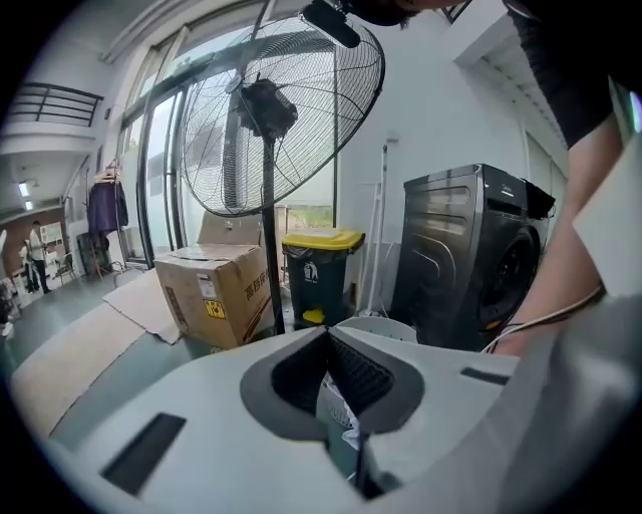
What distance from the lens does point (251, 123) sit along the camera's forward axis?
1.169 feet

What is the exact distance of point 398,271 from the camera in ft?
2.631

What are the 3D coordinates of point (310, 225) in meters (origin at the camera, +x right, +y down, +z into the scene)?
(-0.103, -0.264, 1.347)

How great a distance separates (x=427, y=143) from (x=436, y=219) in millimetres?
853

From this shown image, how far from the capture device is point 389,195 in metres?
0.949

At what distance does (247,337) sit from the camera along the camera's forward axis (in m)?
0.684

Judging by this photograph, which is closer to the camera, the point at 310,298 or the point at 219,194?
the point at 310,298

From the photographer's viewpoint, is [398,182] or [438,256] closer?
[438,256]

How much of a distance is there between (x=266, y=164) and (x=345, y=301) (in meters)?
0.768

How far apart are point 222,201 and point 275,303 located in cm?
124.5

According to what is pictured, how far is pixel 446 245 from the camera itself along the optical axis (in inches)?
16.59

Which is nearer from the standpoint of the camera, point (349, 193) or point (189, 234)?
point (349, 193)

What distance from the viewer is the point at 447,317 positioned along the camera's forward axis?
393mm

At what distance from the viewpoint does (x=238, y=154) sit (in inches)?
44.12

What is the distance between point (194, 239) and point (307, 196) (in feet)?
4.416

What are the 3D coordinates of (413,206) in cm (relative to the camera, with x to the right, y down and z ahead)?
(43.0, -22.6, 62.7)

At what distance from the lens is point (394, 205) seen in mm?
966

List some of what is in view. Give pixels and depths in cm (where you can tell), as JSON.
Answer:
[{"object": "yellow lid", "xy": [323, 239], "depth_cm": 68.2}, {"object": "dark washing machine", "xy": [471, 251]}]
